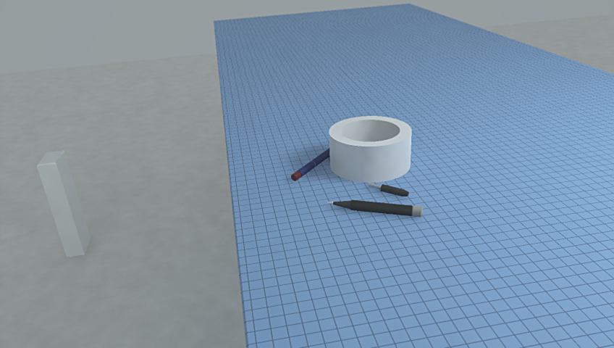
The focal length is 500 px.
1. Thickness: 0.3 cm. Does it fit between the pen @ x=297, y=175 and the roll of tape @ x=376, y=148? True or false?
True
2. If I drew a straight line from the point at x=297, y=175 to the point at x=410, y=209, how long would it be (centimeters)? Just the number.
15.8
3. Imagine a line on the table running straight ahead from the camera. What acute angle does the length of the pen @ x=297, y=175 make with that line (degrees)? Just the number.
35
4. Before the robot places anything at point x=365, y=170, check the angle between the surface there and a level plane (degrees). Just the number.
90
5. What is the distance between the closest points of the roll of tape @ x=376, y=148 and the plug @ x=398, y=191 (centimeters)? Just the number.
1.1
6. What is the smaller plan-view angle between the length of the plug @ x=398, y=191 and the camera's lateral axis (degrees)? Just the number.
34
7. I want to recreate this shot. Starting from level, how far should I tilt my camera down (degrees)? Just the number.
26
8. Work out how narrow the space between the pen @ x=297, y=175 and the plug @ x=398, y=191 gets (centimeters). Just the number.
8.5
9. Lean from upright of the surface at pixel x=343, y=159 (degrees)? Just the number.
0
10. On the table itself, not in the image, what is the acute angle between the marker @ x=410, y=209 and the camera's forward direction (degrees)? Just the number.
72
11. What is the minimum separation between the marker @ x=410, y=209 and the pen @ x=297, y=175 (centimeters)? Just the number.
7.4
